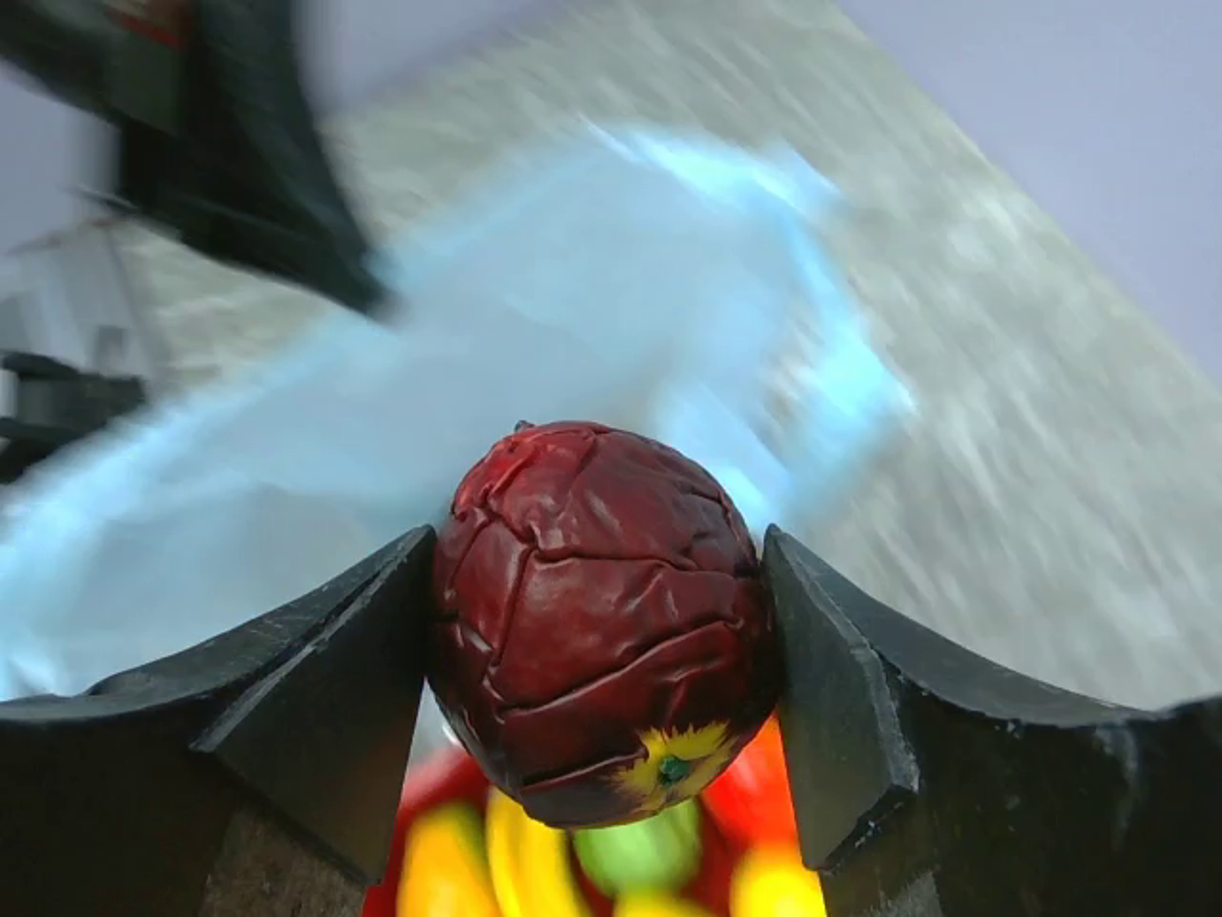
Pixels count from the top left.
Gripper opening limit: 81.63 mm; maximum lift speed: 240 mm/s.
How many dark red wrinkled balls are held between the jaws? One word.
One
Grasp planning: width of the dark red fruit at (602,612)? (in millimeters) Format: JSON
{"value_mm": 57}
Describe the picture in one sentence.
A gripper's dark jaws hold a wrinkled dark red toy fruit above some colourful items, with a blurry light blue plastic-like sheet on a grey surface behind.
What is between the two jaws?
A wrinkled dark red toy fruit
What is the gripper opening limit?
The gripper opening limit is 81.63 mm.
